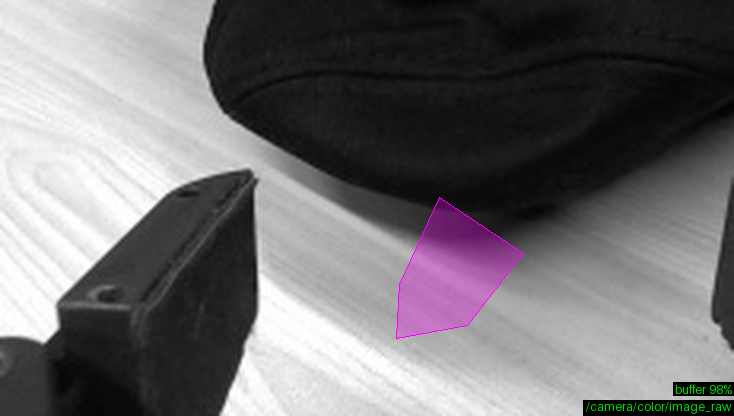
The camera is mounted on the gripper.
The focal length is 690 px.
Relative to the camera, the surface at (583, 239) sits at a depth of 0.163 metres.
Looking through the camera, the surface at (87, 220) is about 0.200 metres away.
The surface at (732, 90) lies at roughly 0.129 metres from the camera.
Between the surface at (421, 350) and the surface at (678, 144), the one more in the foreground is the surface at (421, 350).
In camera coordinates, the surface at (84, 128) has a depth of 0.230 metres.
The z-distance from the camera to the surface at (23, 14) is 0.294 metres.
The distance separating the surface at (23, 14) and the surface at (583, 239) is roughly 0.251 metres.
